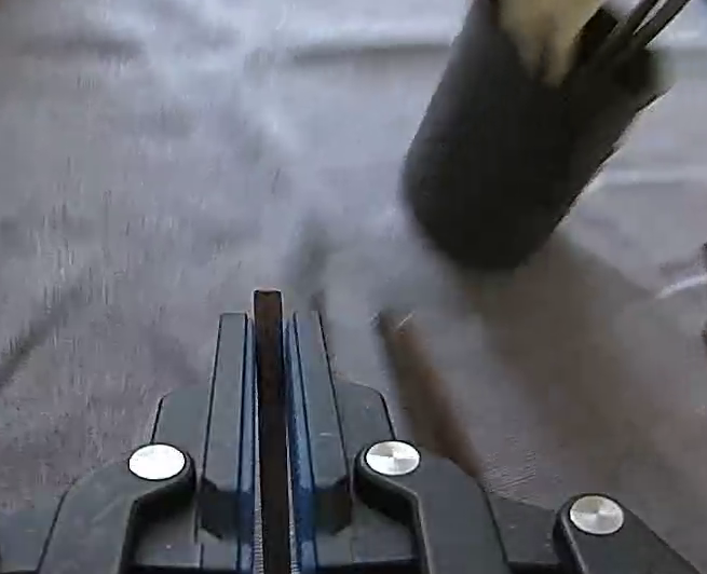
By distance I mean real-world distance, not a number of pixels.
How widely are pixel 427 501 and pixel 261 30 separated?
1.007ft

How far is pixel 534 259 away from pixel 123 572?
0.843ft

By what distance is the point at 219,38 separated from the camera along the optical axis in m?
0.320

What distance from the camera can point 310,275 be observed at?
0.852 feet

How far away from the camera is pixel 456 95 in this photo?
23.2cm

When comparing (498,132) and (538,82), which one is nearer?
(538,82)

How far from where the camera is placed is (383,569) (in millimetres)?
71

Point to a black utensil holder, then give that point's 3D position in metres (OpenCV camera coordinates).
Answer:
[519, 167], at (0.062, -0.042, 0.236)

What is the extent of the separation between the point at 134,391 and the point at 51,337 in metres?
0.036

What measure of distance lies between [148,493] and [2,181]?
21.7 cm

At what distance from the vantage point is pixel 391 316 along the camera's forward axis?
259mm

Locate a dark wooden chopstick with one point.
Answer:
[267,308]

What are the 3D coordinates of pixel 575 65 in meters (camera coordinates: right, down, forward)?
(0.090, -0.083, 0.242)

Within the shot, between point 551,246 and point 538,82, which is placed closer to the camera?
point 538,82

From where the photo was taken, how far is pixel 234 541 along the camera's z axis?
74 millimetres

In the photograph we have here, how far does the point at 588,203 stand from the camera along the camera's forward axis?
12.69 inches

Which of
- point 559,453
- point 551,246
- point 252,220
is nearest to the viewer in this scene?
point 559,453

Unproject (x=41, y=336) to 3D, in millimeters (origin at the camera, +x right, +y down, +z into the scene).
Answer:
(-109, 21, 217)

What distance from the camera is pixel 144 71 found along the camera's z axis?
29.5cm
